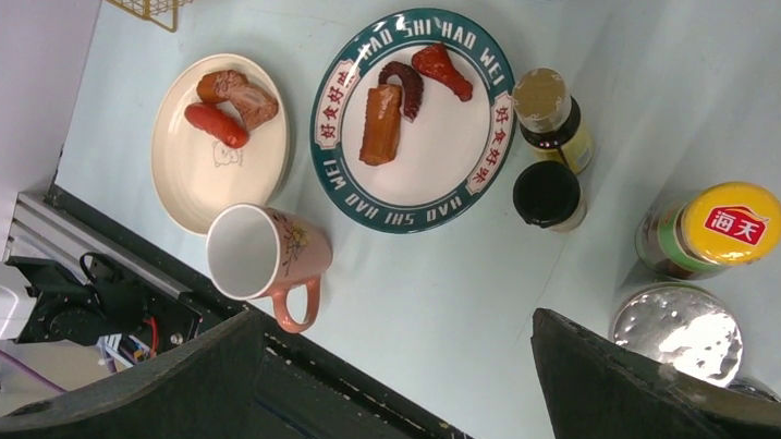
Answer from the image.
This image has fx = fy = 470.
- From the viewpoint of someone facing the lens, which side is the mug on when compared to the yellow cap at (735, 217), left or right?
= right
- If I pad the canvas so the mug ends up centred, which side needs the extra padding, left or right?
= left
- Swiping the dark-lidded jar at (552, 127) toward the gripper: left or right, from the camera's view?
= left
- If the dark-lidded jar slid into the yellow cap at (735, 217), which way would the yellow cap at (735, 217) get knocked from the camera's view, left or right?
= right
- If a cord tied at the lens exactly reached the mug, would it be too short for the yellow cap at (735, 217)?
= no
